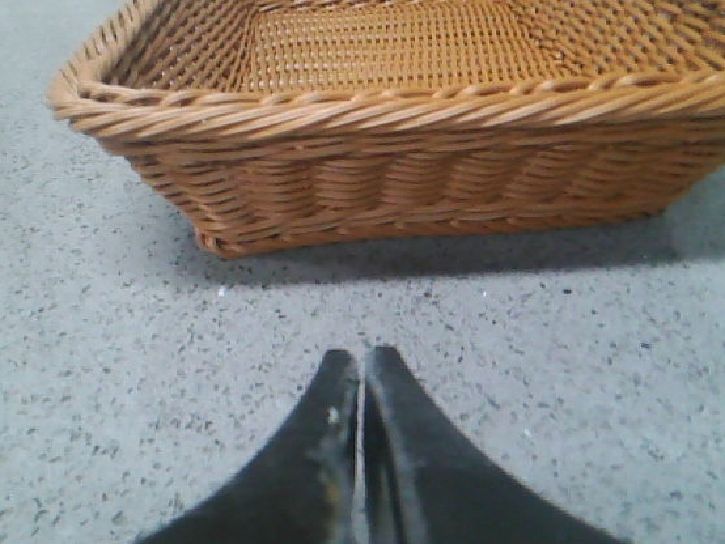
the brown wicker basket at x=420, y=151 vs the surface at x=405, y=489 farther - The brown wicker basket at x=420, y=151.
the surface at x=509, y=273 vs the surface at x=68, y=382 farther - The surface at x=509, y=273.
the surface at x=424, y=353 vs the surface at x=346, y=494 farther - The surface at x=424, y=353.
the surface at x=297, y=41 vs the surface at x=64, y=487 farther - The surface at x=297, y=41.
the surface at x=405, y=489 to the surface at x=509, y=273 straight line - 16cm.
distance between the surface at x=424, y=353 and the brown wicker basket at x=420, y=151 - 6cm.
